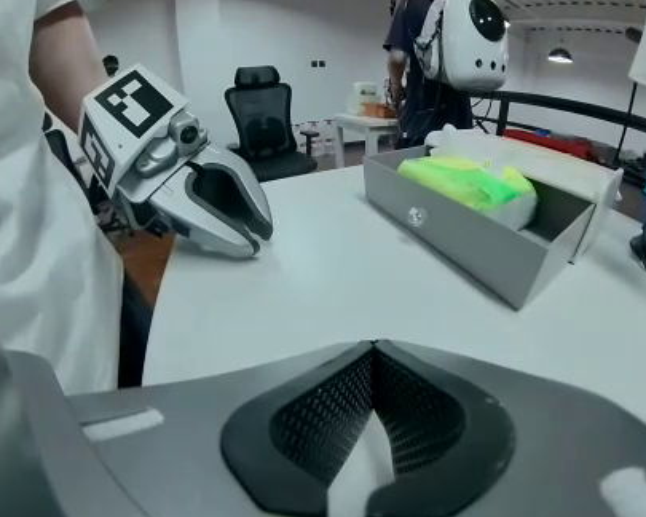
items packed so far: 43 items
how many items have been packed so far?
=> 43 items have been packed so far.
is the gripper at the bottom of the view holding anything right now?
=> no, there's nothing held between its jaws.
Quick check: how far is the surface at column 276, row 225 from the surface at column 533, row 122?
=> ~472.0 centimetres.
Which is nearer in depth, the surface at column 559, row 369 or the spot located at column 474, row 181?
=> The surface at column 559, row 369.
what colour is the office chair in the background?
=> the office chair is black.
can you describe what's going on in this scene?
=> a gripper is facing a white table with an open grey box on it, and there's something bright yellow-green inside the box. a person in a white top is on the left beside another gripper with black and white markers. behind the table there's an office chair and another person in dark clothes.
